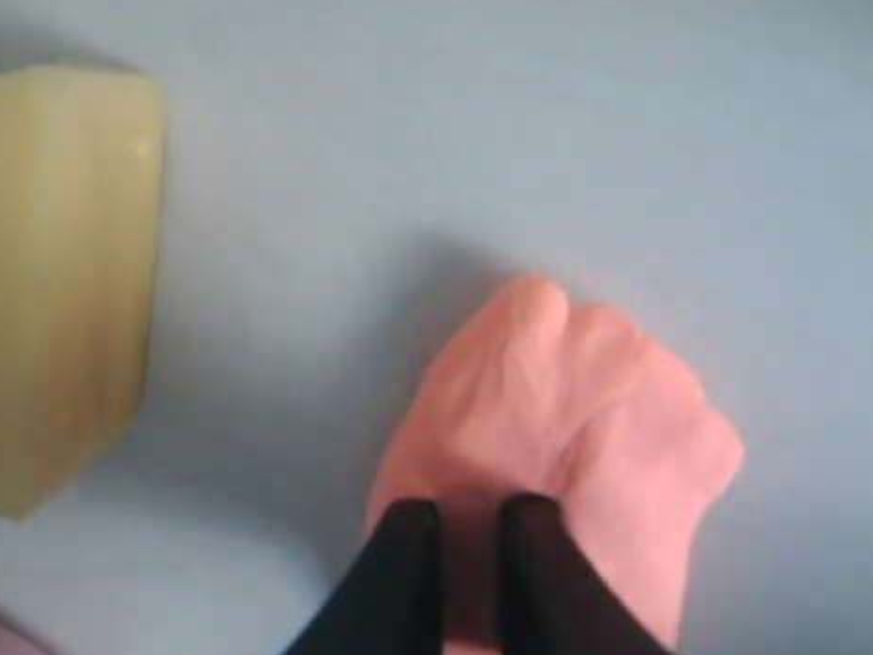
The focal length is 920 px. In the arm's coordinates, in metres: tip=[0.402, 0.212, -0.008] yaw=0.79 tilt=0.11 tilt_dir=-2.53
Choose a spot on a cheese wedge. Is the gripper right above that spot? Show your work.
Cheese wedge: at (15, 183)
Where the gripper would land: (476, 571)
Offset right in the picture ≈ -0.053 m
Offset up in the picture ≈ 0.049 m
Picture right, in the arm's axes = (cos(yaw), sin(yaw)) = (cos(0.79), sin(0.79)) = (0.704, 0.710)
Picture up, in the arm's axes = (-sin(yaw), cos(yaw)) = (-0.710, 0.704)
Move = offset right × picture right + offset up × picture up = -0.053 × (0.704, 0.710) + 0.049 × (-0.710, 0.704) = (-0.072, -0.003) m
Target = tip + move = (0.402, 0.212) + (-0.072, -0.003) = (0.330, 0.209) m
Length of the move = √((-0.072)² + (-0.003)²) = 0.072 m
Lined up (within 0.02 m)? 0.072 ≥ 0.02, so no
